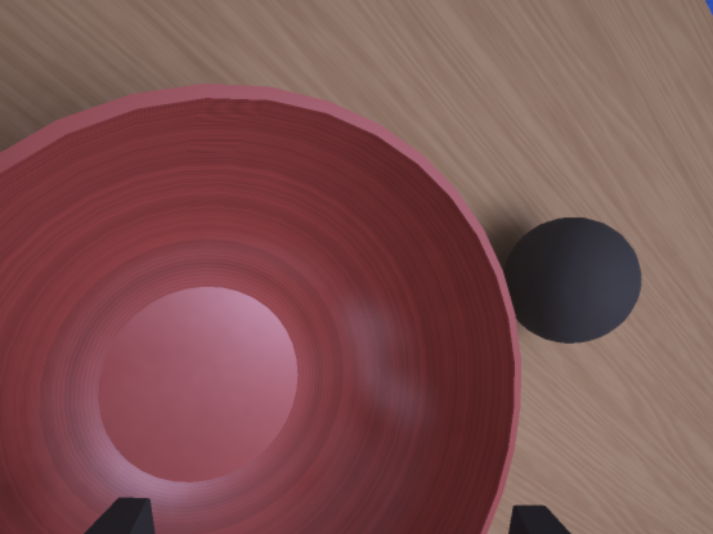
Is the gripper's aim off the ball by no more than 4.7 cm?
No

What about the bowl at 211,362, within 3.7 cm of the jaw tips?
No

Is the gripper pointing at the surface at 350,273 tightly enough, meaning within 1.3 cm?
No

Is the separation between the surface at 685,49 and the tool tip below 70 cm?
Yes

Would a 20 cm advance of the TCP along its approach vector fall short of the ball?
No

